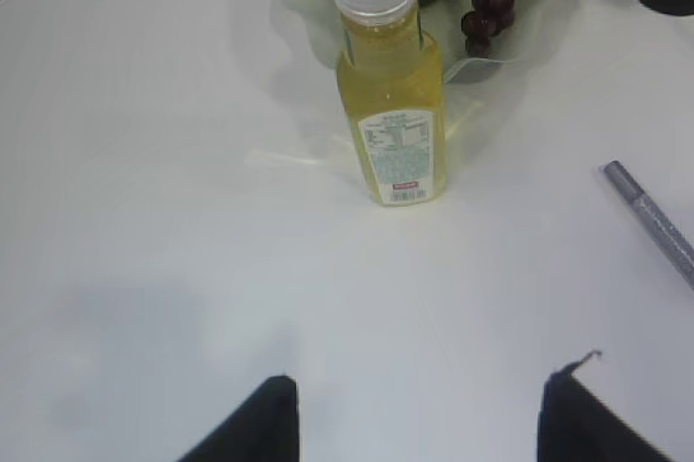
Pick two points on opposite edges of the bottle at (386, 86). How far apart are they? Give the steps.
Actual size ≈ 5.8 cm
Edge pixels: (338, 90), (442, 82)
Size in pixels = √((442 - 338)² + (90 - 82)²) = 104 px
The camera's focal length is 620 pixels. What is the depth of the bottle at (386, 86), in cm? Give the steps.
Depth = focal length · actual size / size in pixels = 620 · 5.8 / 104 = 34.6 cm
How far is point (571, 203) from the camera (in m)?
0.456
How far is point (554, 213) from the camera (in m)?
0.454
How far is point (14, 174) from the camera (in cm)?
49.4
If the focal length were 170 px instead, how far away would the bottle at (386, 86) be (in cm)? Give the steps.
Depth = focal length · actual size / size in pixels = 170 · 5.8 / 104 = 9.5 cm
